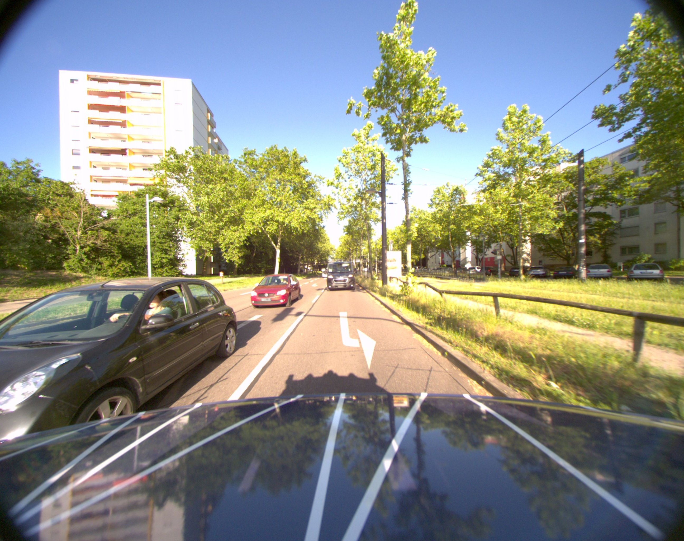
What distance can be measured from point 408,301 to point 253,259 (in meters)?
49.1

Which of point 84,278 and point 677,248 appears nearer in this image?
point 84,278

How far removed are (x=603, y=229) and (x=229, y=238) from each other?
2130 inches

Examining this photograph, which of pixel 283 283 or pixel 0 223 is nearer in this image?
pixel 283 283

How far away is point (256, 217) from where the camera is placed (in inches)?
1216

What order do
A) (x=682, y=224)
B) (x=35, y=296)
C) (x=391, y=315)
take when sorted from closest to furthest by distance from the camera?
(x=391, y=315), (x=35, y=296), (x=682, y=224)

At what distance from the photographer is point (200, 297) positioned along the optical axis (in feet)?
13.2

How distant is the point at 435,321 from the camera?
6.25 m

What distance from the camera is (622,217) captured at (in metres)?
36.4

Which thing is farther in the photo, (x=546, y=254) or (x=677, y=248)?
(x=546, y=254)

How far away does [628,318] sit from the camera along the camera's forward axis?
256 inches

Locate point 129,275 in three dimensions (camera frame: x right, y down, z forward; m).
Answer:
(-20.10, 0.18, 22.55)

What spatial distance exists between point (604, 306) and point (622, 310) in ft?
2.53

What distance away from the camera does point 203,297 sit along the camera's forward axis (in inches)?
159

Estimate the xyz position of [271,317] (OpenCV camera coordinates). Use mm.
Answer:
(-2619, 1621, 8713)

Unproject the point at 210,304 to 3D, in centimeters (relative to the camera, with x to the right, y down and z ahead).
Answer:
(-229, 55, 414)

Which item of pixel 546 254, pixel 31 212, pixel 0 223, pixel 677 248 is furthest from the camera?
pixel 546 254

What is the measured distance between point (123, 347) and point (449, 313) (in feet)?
22.3

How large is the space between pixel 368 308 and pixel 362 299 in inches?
121

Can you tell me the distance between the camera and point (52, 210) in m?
19.8

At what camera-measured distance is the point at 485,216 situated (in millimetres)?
32300

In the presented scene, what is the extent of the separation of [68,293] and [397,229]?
52.7 m

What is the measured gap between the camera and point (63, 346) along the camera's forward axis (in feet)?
9.98
